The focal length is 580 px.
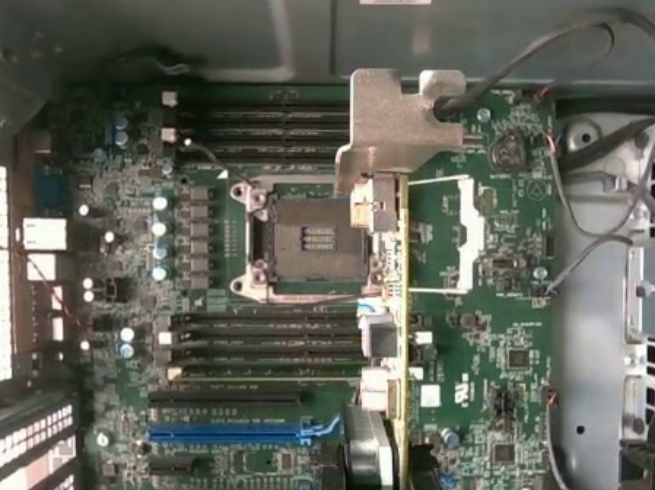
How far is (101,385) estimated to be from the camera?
1.122 ft

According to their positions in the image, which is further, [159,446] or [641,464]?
[159,446]

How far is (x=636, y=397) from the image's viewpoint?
0.351 metres

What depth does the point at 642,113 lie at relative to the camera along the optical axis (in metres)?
0.365

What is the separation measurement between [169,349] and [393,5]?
21.3 centimetres

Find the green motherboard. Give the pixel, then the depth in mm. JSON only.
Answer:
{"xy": [505, 301], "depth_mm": 343}

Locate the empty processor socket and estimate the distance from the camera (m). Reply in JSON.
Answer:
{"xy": [308, 236], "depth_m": 0.343}

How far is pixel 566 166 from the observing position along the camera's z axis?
14.11 inches

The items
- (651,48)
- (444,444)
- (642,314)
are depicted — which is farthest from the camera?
(444,444)

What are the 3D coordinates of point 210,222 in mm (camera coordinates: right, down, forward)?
(-69, -13, 343)

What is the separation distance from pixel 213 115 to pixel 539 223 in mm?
205

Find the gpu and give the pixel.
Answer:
(375, 374)

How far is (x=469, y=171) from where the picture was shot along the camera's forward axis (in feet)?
1.136

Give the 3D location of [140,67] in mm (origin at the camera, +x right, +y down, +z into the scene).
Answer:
(-103, -98, 328)

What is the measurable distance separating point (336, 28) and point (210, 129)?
0.106m

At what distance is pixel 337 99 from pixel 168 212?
0.120m

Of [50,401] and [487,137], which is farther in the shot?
[487,137]

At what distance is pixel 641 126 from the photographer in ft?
1.174

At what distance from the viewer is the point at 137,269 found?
1.131 ft

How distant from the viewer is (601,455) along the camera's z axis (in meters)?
0.351
